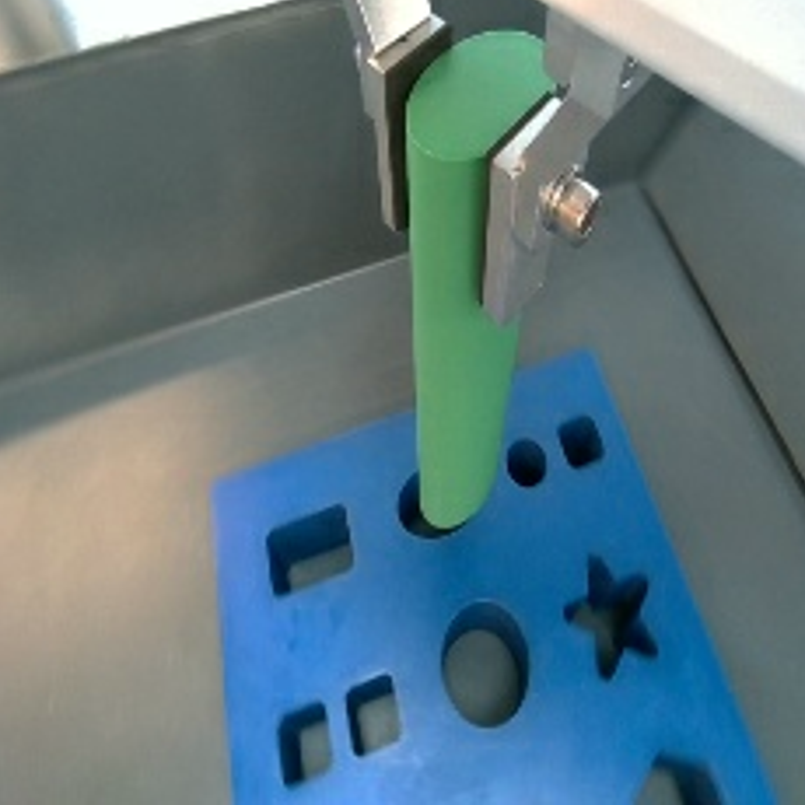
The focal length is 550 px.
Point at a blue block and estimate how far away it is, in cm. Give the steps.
Position in the image: (568, 565)
Opposite edges: (227, 732), (680, 574)
Apparent size = √((680 - 227)² + (732 - 574)²) = 480 px
Physical size ≈ 22.7 cm
Distance = focal length × physical size / apparent size = 550 × 22.7 / 480 = 26.0 cm
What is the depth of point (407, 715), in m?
0.252
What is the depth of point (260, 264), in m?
0.398
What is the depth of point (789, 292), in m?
0.359
